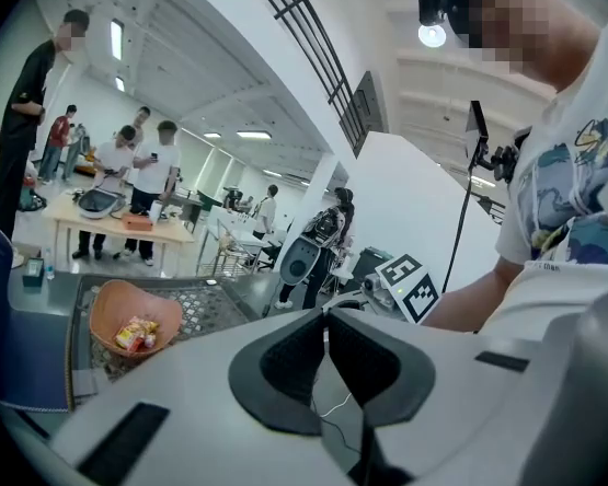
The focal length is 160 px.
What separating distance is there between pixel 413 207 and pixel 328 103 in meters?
2.380

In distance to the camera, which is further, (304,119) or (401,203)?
(401,203)

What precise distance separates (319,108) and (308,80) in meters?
0.441

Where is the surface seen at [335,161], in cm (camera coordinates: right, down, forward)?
(56.7, -151.2, 279.9)

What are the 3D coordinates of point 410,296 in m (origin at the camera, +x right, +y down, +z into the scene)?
(0.130, 0.069, 0.178)

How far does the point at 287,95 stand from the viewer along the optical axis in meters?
1.580

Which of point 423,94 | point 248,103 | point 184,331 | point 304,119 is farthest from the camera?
point 423,94

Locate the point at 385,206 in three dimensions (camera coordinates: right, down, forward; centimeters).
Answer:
(158.5, -71.2, 295.2)

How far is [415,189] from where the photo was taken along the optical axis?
8.777 feet

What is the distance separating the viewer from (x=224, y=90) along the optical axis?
2.183 m

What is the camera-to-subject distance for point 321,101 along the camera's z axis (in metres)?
1.889

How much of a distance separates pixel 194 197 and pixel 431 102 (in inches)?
270.21

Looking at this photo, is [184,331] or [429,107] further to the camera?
[429,107]

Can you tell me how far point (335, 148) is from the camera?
262.8 cm

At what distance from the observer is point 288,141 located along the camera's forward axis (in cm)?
345.4

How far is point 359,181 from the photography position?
327.5 cm

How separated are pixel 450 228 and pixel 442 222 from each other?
0.194 metres

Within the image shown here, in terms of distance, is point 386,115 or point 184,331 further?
point 386,115

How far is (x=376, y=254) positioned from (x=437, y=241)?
131.1 centimetres

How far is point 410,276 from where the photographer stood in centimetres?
18.8

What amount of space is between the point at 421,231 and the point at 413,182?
3.319 feet

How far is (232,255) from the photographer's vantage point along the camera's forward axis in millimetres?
1650

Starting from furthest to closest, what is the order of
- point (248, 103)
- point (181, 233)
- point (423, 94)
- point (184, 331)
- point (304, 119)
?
point (423, 94) > point (248, 103) > point (304, 119) > point (181, 233) > point (184, 331)
